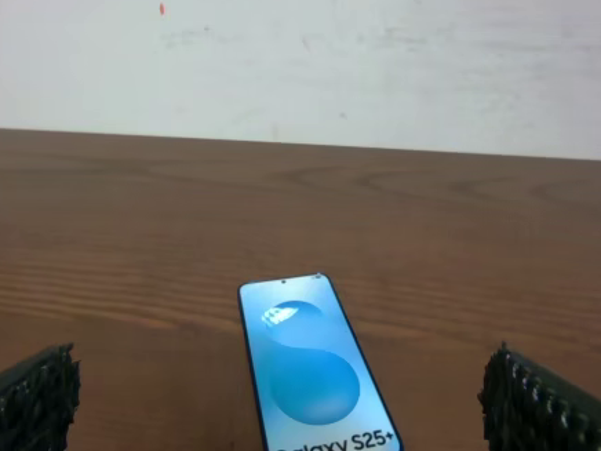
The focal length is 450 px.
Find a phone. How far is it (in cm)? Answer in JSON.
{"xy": [326, 419], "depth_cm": 25.7}
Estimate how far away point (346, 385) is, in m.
0.28
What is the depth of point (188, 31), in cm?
55.1
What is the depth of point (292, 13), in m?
0.53
